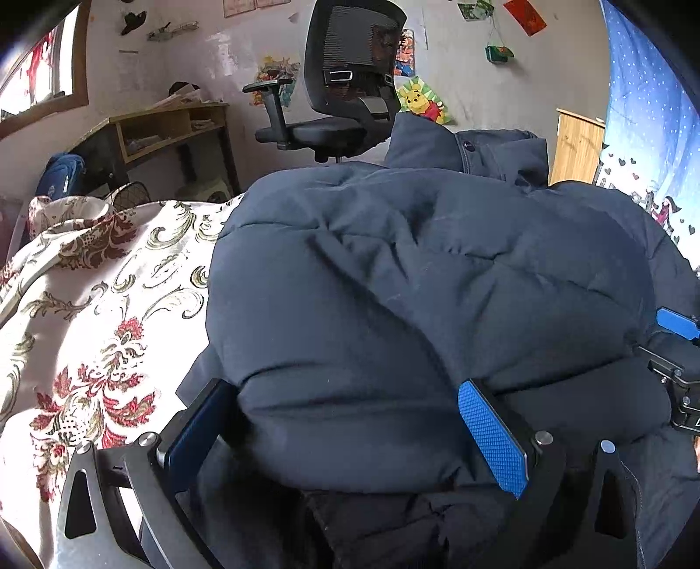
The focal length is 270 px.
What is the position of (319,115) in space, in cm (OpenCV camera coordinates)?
(-16.1, -118.0, 136.8)

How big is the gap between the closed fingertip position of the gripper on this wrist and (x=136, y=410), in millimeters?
159

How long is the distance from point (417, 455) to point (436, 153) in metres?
0.289

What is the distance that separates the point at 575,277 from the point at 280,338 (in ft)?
0.480

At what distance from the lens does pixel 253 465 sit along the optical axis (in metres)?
0.087

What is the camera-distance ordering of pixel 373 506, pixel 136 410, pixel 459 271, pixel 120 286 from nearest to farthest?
pixel 373 506, pixel 459 271, pixel 136 410, pixel 120 286

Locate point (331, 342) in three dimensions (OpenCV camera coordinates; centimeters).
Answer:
(-0.5, 1.3, 9.9)

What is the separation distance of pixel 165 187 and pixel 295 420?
1.714 metres

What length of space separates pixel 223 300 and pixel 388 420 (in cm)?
9.0

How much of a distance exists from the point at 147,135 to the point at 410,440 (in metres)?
1.084

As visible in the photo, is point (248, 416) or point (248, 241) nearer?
point (248, 416)

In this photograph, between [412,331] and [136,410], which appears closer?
[412,331]

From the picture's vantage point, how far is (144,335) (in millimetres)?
197

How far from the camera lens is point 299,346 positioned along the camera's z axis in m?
0.100

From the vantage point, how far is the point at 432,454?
8.4 centimetres

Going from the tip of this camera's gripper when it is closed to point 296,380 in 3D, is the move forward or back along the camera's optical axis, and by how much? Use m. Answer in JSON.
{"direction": "back", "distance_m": 0.036}

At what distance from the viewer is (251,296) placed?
0.372ft

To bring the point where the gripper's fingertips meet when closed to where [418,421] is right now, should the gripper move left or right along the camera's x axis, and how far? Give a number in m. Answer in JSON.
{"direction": "right", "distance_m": 0.027}

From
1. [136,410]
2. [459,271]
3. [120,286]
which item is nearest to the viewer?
[459,271]

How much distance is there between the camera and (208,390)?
0.298ft

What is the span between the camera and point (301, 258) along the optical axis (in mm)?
116

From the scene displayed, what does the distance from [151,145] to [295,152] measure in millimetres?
1041

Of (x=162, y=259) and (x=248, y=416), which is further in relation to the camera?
(x=162, y=259)

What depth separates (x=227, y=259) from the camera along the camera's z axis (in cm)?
12.8

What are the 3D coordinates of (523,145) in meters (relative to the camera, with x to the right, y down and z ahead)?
(0.230, -0.207, 0.246)

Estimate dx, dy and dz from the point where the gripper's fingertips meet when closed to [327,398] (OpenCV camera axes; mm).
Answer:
(-6, -2, -39)

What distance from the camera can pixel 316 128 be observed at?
74.0cm
